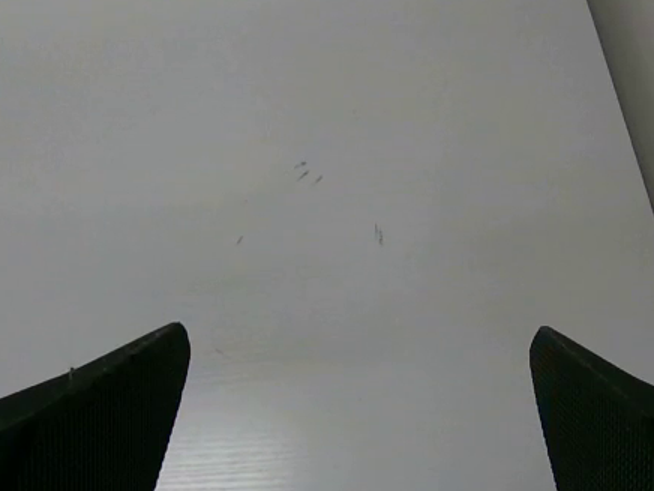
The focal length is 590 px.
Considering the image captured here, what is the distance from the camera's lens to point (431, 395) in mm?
431

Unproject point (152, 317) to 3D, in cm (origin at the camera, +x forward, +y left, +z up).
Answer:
(48.5, 13.9, -5.8)

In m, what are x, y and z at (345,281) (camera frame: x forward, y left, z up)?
(0.476, -0.016, -0.029)

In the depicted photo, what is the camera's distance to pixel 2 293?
0.510 m

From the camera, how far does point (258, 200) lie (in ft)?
1.697

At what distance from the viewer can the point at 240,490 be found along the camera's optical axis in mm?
423

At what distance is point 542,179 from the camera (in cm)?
49.1

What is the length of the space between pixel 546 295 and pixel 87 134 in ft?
1.425

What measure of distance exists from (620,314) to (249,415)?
29.4 centimetres

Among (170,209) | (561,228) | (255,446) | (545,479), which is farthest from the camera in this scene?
(170,209)

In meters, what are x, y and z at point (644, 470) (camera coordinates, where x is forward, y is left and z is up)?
(0.080, -0.046, -0.033)

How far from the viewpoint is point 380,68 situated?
1.834 feet

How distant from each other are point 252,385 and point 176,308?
91mm

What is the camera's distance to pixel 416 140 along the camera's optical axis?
0.522m

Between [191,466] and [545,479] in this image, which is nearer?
[545,479]

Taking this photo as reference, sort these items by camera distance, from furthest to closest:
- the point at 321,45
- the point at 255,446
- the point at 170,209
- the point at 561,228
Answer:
1. the point at 321,45
2. the point at 170,209
3. the point at 561,228
4. the point at 255,446

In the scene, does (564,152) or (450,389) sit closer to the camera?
(450,389)

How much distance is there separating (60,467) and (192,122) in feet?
1.625

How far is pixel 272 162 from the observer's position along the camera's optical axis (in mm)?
531

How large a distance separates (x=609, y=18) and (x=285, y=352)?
0.452m

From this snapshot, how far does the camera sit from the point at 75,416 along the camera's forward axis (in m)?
0.099

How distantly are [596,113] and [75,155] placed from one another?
47.3 cm

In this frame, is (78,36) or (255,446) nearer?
(255,446)
